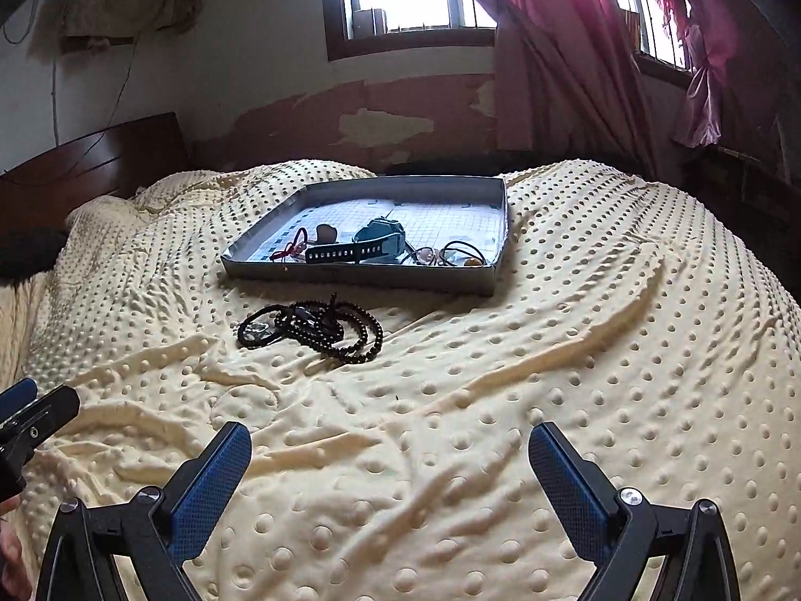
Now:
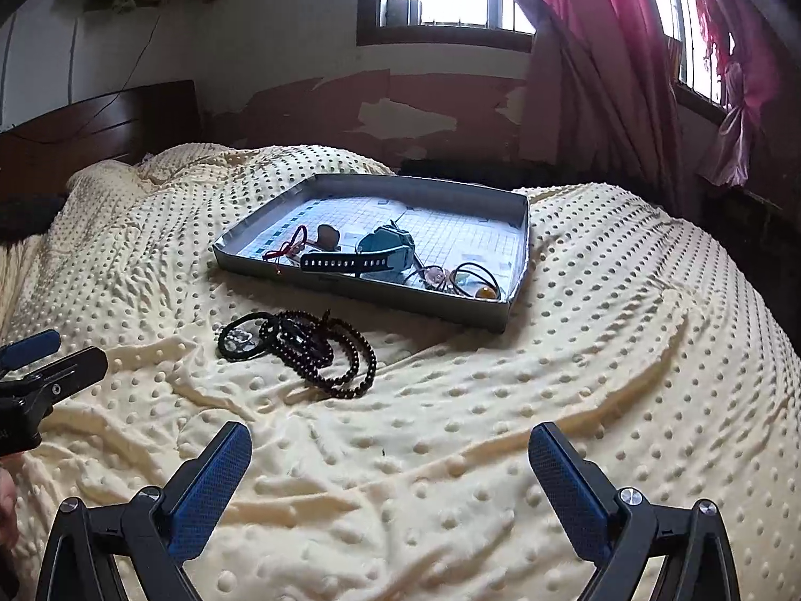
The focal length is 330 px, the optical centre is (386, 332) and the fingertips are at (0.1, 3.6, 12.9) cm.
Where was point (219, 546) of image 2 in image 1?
[255, 492]
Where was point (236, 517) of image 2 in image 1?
[270, 466]
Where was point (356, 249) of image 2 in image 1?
[353, 240]
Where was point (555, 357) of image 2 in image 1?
[541, 306]
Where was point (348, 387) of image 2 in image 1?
[360, 353]
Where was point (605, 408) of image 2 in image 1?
[592, 343]
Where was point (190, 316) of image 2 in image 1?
[208, 318]
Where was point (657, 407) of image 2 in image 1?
[643, 338]
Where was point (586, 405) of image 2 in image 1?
[573, 340]
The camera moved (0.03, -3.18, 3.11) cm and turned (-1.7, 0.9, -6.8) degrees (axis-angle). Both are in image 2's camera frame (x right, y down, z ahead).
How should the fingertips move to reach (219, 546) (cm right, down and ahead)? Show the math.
Match in image 1: (255, 492)
Lens distortion: too large to triangulate
Depth ~ 11.8 cm
Right of the camera ~ -8.0 cm
Down from the camera ~ 10.2 cm
From the fingertips = (right, down, depth) - fingertips = (-8.0, 10.2, 11.8) - (0.1, 3.6, 12.9) = (-8.1, 6.6, -1.1) cm
Would the fingertips close on that exact spot? no
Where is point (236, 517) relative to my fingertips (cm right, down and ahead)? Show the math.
Match in image 1: (270, 466)
Lens distortion: too large to triangulate
Depth ~ 13.6 cm
Right of the camera ~ -7.6 cm
Down from the camera ~ 9.4 cm
From the fingertips = (right, down, depth) - fingertips = (-7.6, 9.4, 13.6) - (0.1, 3.6, 12.9) = (-7.7, 5.8, 0.7) cm
Would the fingertips close on that exact spot? no
